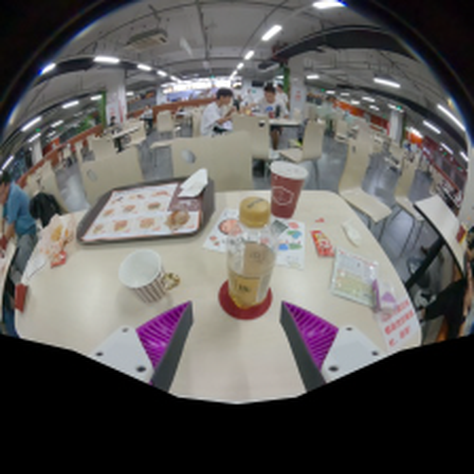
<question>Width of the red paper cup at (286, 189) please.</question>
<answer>6.9 centimetres</answer>
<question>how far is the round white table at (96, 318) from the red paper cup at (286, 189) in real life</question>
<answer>48.7 centimetres</answer>
